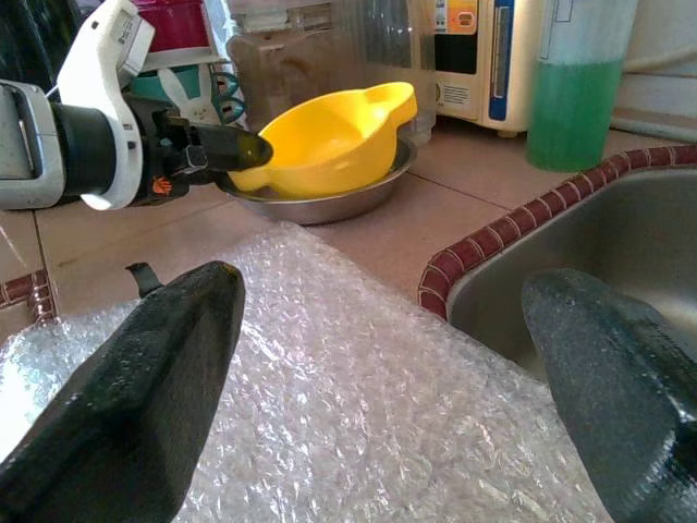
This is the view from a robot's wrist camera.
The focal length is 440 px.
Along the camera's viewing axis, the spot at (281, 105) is 428 mm out.
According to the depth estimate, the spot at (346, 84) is 428 mm from the camera.
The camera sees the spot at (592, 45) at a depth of 302 mm.
